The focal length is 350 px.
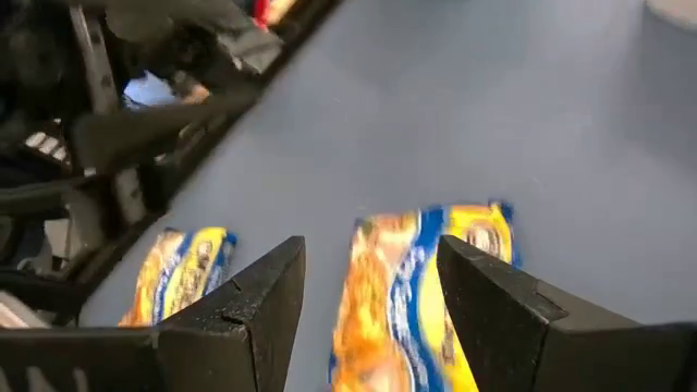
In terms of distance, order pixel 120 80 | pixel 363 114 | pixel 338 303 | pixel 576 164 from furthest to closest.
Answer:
1. pixel 363 114
2. pixel 338 303
3. pixel 576 164
4. pixel 120 80

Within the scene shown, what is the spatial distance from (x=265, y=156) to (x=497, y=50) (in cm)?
24.6

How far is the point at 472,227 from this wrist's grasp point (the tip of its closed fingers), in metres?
0.110

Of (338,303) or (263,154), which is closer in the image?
(338,303)

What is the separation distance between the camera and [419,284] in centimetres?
19.9

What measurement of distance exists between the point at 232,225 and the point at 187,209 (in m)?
0.100

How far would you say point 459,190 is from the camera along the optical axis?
24.4 cm

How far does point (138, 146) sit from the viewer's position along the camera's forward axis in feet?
0.548

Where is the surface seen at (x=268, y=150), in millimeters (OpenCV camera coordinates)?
(-85, -49, 392)

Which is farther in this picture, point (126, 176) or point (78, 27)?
point (126, 176)

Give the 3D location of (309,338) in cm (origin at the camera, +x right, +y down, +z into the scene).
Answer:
(-2.6, 10.3, 25.8)

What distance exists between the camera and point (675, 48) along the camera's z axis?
0.677 feet

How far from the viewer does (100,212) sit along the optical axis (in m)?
0.184

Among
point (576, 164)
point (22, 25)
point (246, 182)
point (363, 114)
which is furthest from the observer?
point (246, 182)

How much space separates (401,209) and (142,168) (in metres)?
0.169

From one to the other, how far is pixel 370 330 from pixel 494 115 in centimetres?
17.0

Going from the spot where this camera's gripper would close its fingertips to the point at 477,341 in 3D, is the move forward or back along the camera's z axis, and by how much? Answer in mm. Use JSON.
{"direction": "back", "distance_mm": 26}

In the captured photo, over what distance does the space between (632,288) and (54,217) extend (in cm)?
28.8

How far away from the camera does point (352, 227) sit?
28.1 centimetres

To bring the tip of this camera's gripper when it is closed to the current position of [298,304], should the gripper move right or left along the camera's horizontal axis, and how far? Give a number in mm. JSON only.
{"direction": "left", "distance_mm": 23}

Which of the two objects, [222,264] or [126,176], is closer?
[126,176]

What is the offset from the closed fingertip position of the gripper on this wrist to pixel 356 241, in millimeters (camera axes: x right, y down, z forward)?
(-3, 12, 132)

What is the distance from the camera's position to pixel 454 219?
209mm

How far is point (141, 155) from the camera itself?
172 millimetres

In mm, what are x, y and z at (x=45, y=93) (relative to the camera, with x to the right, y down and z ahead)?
(-137, -46, 160)

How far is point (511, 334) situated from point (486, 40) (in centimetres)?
27.9

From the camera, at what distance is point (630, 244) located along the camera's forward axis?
17.8cm
